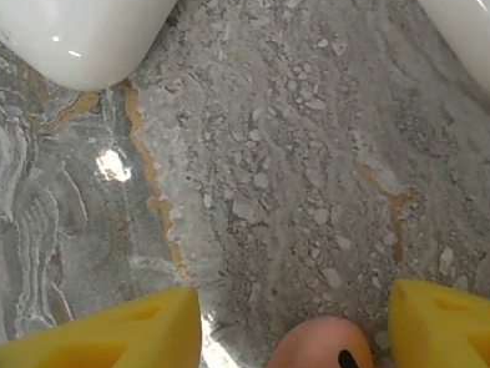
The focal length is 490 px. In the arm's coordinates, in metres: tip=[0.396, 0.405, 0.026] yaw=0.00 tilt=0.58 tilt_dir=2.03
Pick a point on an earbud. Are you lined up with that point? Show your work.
Earbud: pixel (322, 357)
Where the gripper would land: (304, 295)
Gap right in the picture ≈ 0.006 m
Gap up in the picture ≈ -0.008 m
Picture right, in the arm's axes = (cos(yaw), sin(yaw)) = (cos(0.00), sin(0.00)) = (1.000, 0.000)
Picture up, in the arm's axes = (-sin(yaw), cos(yaw)) = (0.000, 1.000)
Move = gap right · picture right + gap up · picture up = 0.006 · (1.000, 0.000) + (-0.008) · (0.000, 1.000) = (0.006, -0.008) m
Target = tip + move = (0.396, 0.405) + (0.006, -0.008) = (0.402, 0.397) m
Length of the move = √(0.006² + (-0.008)²) = 0.010 m
Lined up (within 0.02 m)? 0.010 < 0.02, so yes
